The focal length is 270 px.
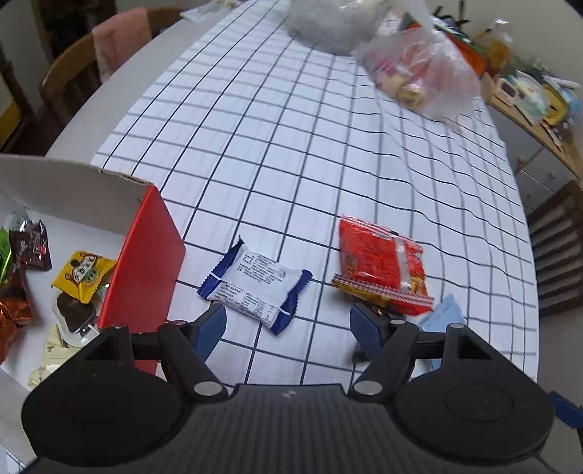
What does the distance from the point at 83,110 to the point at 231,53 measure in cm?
27.4

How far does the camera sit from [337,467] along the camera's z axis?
0.121ft

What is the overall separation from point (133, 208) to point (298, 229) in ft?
0.519

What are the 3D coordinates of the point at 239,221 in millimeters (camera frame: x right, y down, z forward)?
(-48, -22, 268)

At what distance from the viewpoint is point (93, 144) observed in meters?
0.279

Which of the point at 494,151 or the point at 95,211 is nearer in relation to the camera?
the point at 95,211

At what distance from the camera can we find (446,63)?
313mm

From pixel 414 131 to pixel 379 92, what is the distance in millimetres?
99

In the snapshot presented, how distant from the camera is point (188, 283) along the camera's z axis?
23.6 centimetres

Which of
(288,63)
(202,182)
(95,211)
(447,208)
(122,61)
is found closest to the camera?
(95,211)

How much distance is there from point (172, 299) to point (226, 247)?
0.233 feet

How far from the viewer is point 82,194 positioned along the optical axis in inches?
7.03

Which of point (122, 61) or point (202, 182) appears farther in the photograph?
point (122, 61)

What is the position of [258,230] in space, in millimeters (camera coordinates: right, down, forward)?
(-29, -12, 268)

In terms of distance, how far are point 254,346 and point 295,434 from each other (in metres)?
0.188

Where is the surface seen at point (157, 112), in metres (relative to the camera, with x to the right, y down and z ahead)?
(-0.179, -0.178, 0.312)

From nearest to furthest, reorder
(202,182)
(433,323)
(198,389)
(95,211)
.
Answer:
1. (198,389)
2. (95,211)
3. (433,323)
4. (202,182)

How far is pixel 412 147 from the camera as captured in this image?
359 mm

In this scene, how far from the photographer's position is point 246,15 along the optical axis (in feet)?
1.495

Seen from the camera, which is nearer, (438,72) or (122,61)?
(438,72)

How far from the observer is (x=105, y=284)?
0.206 metres

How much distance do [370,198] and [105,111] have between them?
39.4 cm

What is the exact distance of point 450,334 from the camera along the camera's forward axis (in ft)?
0.254
